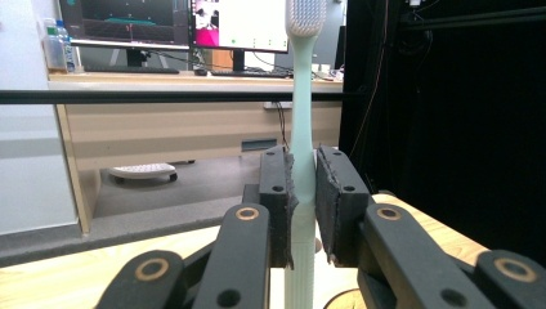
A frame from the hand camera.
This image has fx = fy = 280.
How far off is point (417, 121) from point (83, 26), in metres? A rough figure will do.
=> 1.8
At what distance from the camera does point (72, 86) appear, in metres? A rough figure will do.
=> 1.1
What distance separates point (83, 26) from the camera, in metres? A rough figure will do.
=> 1.5
For point (417, 121) and point (318, 287), whose distance to the camera is larger?
=> point (417, 121)
